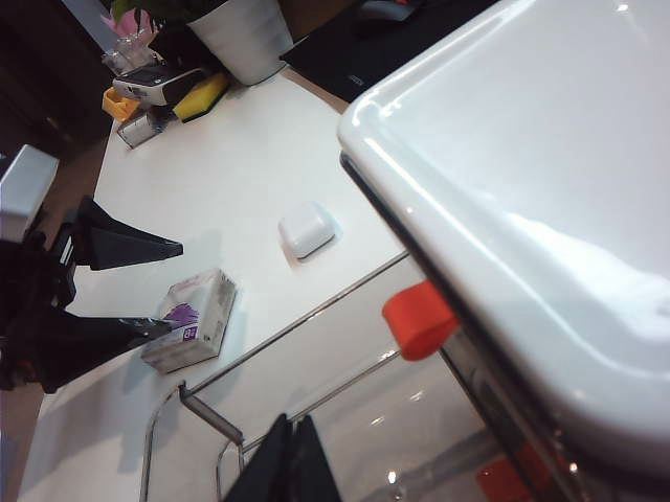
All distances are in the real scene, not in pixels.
How far is the spot at (291, 404) from the spot at (4, 329)? No need to be exact. -> around 19 centimeters
how far away is the spot at (12, 214) from the camera in this shot
No need to be exact. -> around 27 centimeters
Can you tell how far the spot at (150, 188) is from the camera? No need to be exact. -> around 72 centimeters
